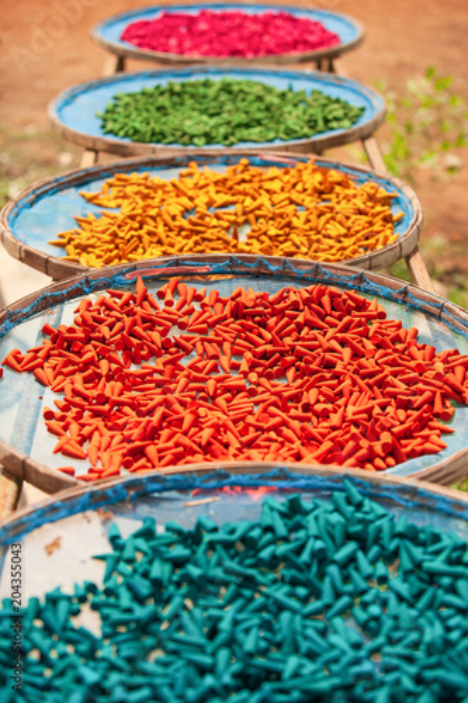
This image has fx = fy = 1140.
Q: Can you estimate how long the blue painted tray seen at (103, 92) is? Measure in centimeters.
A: Approximately 64 centimetres
